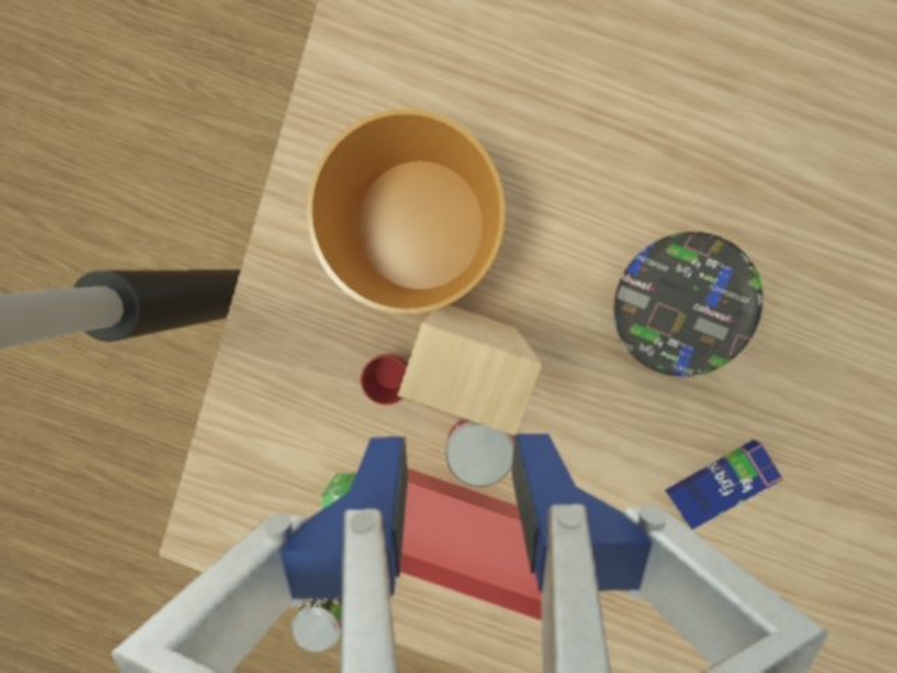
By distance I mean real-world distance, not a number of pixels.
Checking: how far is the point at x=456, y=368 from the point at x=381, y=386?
around 0.24 m
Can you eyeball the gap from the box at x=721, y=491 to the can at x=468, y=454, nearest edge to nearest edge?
around 0.20 m
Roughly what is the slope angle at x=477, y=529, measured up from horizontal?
around 0 deg
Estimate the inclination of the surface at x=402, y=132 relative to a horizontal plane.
around 84 deg
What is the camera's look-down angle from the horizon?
around 81 deg
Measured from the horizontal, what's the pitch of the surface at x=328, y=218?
around 84 deg
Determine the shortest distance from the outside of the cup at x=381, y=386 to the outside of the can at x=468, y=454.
around 0.07 m
